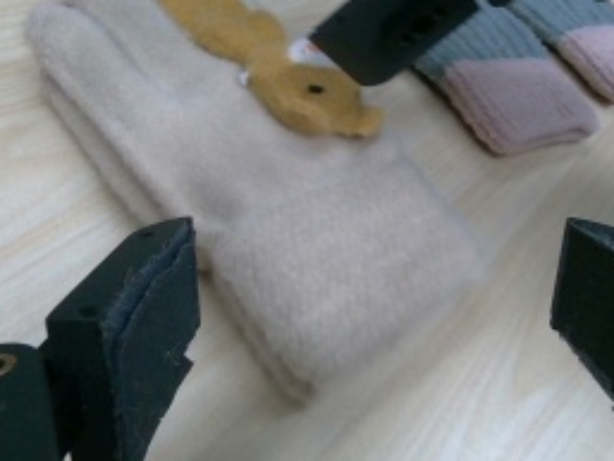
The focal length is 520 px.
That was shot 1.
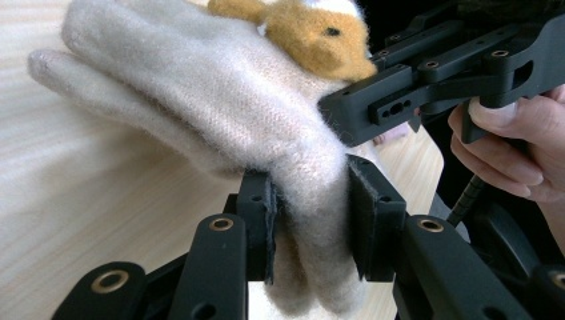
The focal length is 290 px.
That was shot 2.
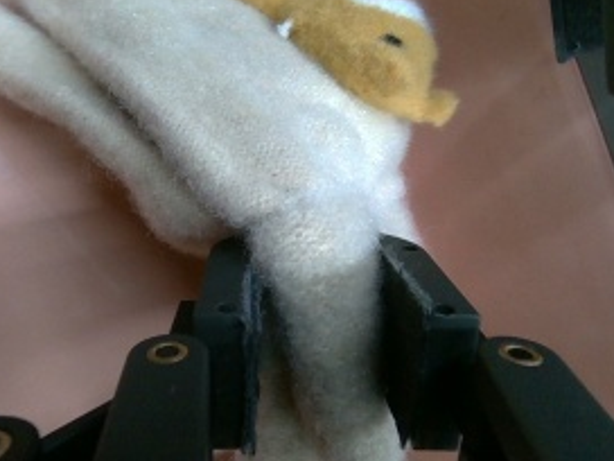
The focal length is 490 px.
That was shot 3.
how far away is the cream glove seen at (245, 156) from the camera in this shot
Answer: approximately 8.5 centimeters
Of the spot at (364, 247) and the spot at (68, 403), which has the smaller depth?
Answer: the spot at (364, 247)
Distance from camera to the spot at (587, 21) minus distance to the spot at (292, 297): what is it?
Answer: approximately 5.6 centimeters
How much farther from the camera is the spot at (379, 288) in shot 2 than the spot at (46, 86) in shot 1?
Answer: 7.1 centimeters
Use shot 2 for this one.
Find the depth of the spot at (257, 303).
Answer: approximately 19.2 centimeters
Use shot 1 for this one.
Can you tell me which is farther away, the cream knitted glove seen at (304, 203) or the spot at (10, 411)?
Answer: the cream knitted glove seen at (304, 203)
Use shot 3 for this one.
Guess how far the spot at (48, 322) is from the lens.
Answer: approximately 13.4 centimeters
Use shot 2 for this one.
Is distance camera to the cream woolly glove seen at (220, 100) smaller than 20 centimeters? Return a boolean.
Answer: true
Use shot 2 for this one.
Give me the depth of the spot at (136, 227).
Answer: approximately 16.7 centimeters
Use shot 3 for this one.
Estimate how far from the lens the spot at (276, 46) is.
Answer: approximately 10.1 centimeters
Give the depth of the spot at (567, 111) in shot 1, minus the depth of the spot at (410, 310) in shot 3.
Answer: 17.3 centimeters
